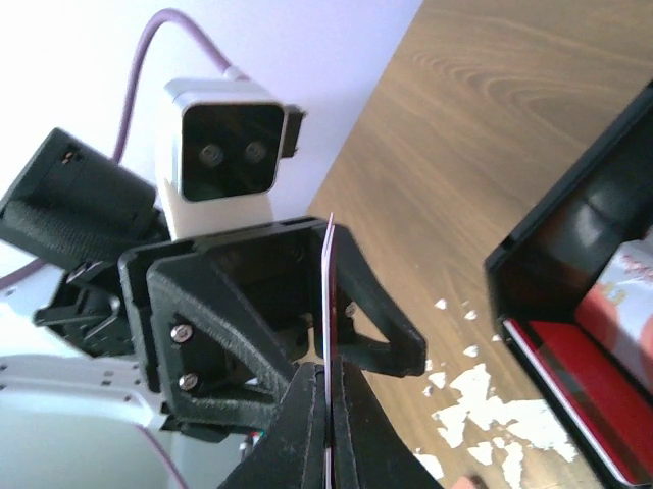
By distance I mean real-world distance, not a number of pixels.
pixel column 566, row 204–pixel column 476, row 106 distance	21.8 cm
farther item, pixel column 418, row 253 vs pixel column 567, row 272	pixel column 418, row 253
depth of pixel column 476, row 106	37.2 cm
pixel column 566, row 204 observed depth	18.6 cm
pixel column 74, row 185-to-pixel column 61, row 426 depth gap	70.6 cm
